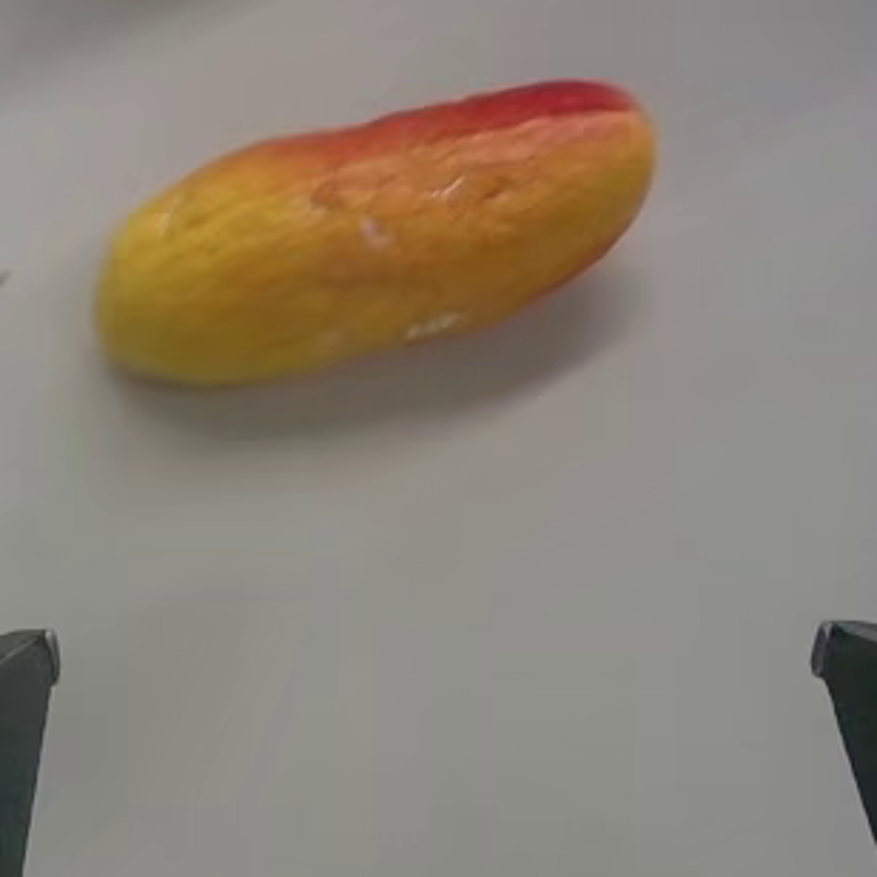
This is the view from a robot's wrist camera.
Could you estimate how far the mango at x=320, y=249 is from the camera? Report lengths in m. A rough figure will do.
0.20 metres

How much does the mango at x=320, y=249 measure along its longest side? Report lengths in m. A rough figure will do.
0.10 metres

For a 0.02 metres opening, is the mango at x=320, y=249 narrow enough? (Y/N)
N

